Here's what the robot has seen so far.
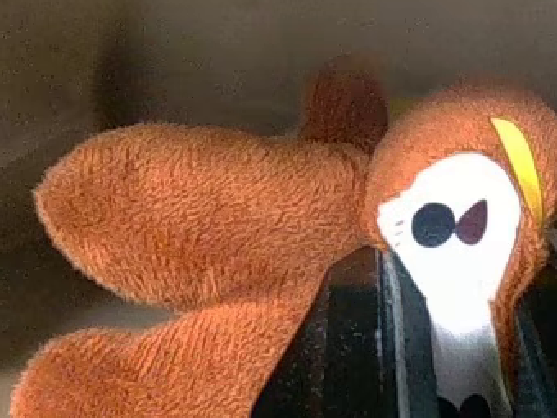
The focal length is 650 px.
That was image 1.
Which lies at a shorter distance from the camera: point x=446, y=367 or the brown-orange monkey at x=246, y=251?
point x=446, y=367
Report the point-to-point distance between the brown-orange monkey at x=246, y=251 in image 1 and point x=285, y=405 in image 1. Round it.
roughly 4 centimetres
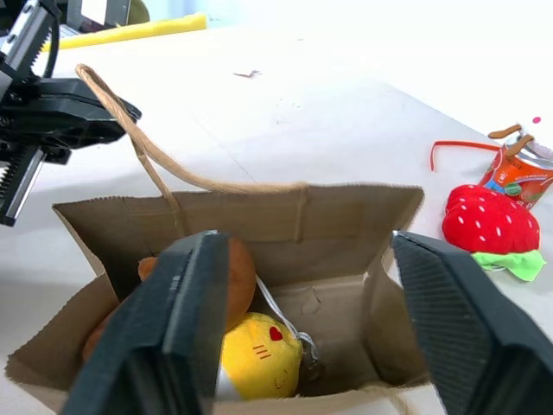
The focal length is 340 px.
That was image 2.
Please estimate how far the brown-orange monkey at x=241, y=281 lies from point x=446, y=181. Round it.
roughly 33 centimetres
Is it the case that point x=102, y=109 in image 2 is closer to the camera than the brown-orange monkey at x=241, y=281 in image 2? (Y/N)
Y
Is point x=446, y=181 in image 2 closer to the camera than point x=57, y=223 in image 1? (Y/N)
N
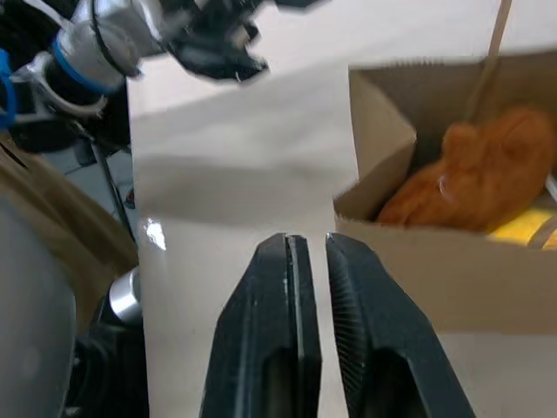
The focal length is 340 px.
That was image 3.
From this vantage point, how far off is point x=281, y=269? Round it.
roughly 7 centimetres
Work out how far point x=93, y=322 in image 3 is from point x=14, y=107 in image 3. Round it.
roughly 25 centimetres
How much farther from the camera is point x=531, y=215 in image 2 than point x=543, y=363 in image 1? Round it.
26 centimetres
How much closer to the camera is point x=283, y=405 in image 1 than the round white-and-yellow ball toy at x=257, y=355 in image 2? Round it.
13 centimetres
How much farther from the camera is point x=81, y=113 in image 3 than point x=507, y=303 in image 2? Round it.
28 centimetres
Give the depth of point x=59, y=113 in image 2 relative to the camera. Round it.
roughly 17 centimetres
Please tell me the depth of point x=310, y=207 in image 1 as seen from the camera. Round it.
roughly 10 centimetres
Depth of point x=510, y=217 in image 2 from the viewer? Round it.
roughly 32 centimetres
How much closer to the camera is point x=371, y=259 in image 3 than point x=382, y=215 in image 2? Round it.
16 centimetres
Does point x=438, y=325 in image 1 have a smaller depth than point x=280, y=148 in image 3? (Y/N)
Y
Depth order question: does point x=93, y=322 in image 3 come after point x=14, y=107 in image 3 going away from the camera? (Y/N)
Y
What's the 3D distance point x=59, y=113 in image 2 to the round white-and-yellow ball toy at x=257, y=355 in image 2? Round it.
roughly 17 centimetres
